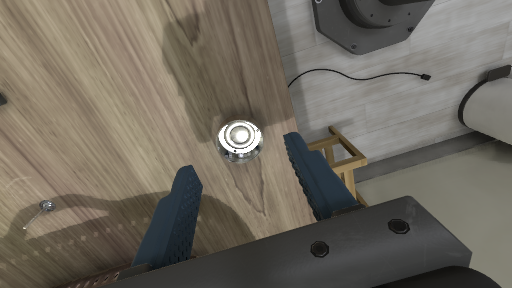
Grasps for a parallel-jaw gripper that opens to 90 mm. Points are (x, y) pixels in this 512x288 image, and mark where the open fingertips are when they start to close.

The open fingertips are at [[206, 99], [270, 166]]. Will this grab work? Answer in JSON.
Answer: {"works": true}

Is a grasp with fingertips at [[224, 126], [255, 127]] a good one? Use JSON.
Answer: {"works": false, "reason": "too_narrow"}

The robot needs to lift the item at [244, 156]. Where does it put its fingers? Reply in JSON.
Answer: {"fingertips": [[202, 139], [275, 133]]}

